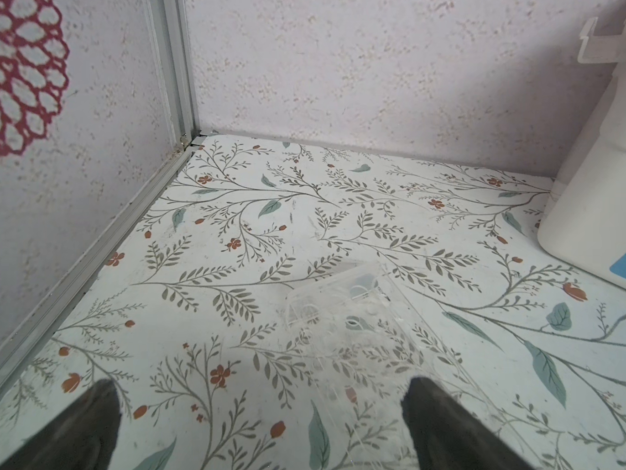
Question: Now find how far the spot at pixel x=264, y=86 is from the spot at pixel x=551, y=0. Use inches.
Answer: 12.7 inches

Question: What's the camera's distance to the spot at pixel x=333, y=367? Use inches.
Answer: 8.5 inches

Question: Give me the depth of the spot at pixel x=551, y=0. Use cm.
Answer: 34.6 centimetres

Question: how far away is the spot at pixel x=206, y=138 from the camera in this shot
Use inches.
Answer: 16.1 inches

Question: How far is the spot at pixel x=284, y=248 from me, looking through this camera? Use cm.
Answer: 28.5 centimetres

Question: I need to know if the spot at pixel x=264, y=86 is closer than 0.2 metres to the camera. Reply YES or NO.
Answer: NO

